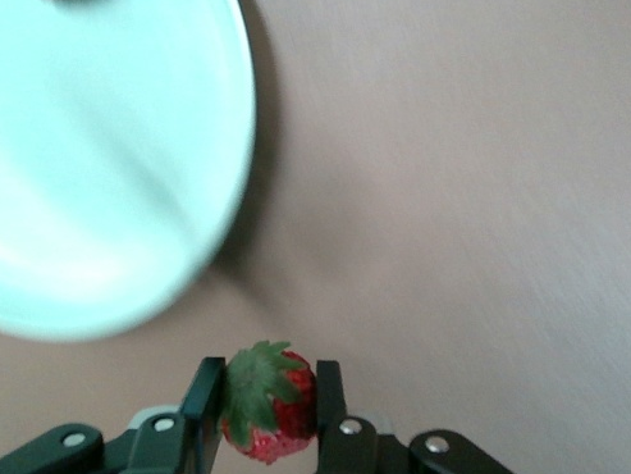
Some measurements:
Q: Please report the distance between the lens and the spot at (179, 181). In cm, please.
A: 20.7 cm.
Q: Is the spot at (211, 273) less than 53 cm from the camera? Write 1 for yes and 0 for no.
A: 1
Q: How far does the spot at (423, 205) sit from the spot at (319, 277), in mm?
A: 52 mm.
